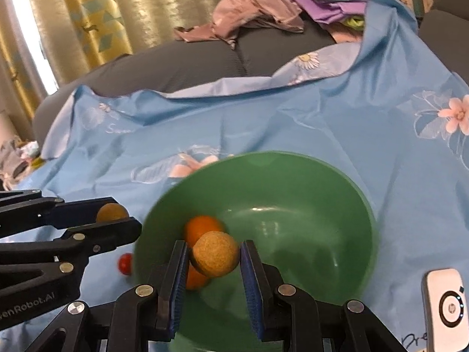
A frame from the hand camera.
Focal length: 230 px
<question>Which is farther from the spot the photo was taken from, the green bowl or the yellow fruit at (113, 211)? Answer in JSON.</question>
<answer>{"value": "green bowl"}</answer>
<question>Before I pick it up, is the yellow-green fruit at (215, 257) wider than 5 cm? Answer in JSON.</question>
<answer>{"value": false}</answer>
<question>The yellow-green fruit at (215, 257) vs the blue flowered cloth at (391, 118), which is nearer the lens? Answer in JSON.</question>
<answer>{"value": "yellow-green fruit"}</answer>
